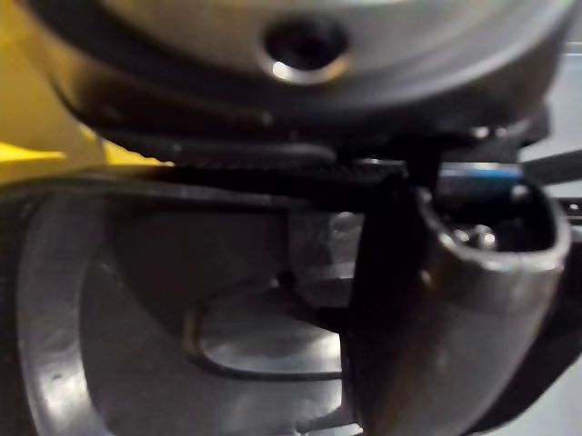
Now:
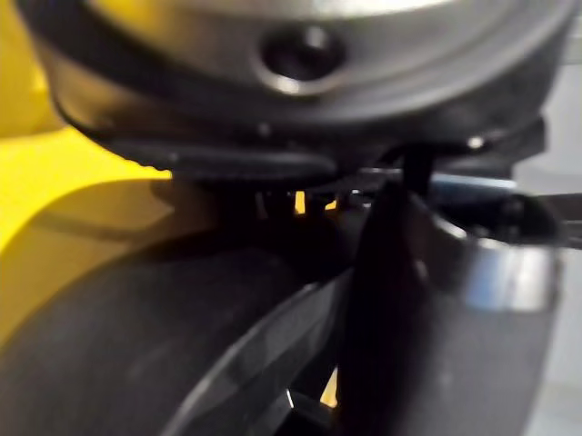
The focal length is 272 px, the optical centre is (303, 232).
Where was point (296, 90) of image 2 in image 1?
moved
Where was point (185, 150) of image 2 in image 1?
on the gripper
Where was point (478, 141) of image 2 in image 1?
moved
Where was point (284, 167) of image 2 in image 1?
on the gripper
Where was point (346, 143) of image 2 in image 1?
on the gripper
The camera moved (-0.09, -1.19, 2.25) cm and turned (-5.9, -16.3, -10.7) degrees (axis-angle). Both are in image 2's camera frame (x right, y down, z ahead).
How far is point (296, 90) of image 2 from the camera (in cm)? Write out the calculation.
Same point in image 1: it moved, so can't triangulate
Depth ≈ 4.4 cm
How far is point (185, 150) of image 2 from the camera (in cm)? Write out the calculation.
Same point in image 1: it moves with the camera, so can't triangulate
Depth ≈ 5.5 cm
